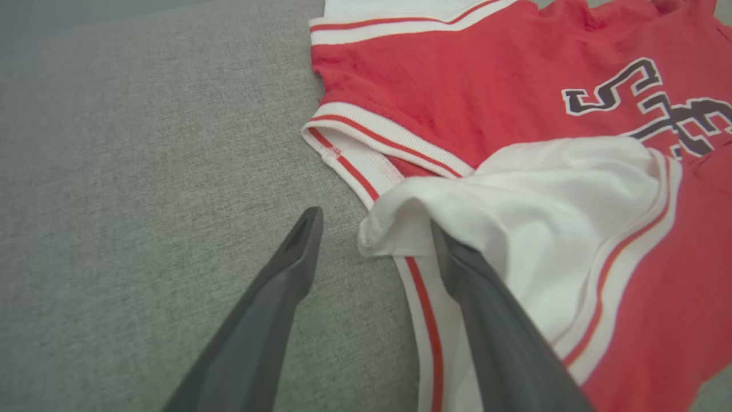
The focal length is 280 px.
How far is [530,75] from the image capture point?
17.6 centimetres

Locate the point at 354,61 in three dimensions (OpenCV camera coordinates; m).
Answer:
(-0.007, -0.079, 0.164)

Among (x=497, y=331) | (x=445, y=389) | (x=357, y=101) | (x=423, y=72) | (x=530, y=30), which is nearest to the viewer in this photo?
(x=497, y=331)

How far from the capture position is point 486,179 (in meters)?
0.11

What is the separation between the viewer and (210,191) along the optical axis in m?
0.12

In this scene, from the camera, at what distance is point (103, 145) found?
0.13 m

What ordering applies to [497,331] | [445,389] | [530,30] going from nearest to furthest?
[497,331], [445,389], [530,30]

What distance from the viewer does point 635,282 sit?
0.348 ft

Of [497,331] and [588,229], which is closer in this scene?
[497,331]

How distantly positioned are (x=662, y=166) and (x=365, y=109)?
135 millimetres

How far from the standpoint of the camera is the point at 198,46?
17.6 cm

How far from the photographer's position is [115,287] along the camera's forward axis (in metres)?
0.10

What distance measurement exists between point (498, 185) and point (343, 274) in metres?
0.07

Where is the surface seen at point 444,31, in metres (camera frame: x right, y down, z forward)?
(0.052, -0.110, 0.184)

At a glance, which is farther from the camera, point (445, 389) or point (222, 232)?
point (222, 232)

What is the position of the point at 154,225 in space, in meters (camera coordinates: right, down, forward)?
(-0.089, 0.012, 0.114)

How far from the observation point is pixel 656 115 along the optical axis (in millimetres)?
148

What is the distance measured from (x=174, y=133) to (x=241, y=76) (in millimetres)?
51

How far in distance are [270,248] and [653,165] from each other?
0.557 ft

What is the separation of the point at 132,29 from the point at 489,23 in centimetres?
25.2

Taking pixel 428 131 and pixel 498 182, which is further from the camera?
pixel 428 131

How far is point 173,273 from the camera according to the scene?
0.10 metres

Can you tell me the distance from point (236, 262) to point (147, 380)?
0.05 m
